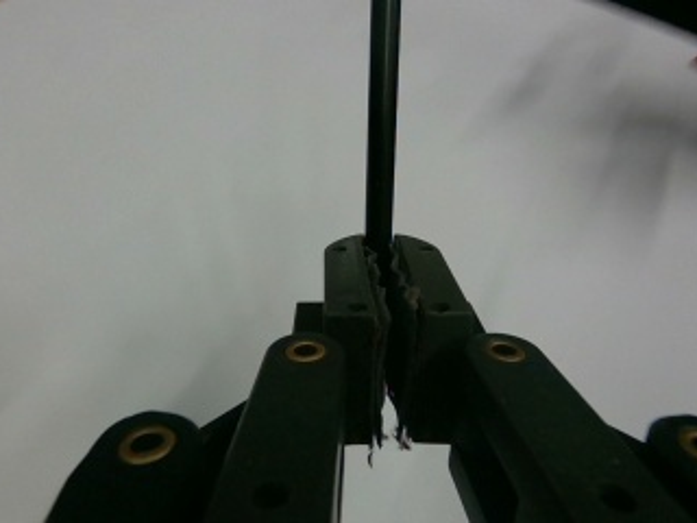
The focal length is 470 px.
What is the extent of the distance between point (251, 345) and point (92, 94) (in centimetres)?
18.9

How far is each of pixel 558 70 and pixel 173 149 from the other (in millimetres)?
301

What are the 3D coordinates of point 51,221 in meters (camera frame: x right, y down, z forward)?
(-0.139, -0.019, 0.215)

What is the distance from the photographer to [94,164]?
0.788 ft

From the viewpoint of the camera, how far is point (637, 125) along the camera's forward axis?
348mm

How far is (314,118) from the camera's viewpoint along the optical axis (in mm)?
293

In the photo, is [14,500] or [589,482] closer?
[589,482]

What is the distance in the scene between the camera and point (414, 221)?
255mm

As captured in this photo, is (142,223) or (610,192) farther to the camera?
(610,192)

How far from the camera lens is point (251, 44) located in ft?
1.084

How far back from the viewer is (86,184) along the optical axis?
23.2cm

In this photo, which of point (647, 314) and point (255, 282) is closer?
point (255, 282)

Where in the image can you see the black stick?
(380, 120)

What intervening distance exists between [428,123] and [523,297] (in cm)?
13.4

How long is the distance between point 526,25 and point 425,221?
0.267 metres

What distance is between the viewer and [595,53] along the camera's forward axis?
0.403 m

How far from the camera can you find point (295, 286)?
217 millimetres

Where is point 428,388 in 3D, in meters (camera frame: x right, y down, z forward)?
(0.013, 0.021, 0.079)
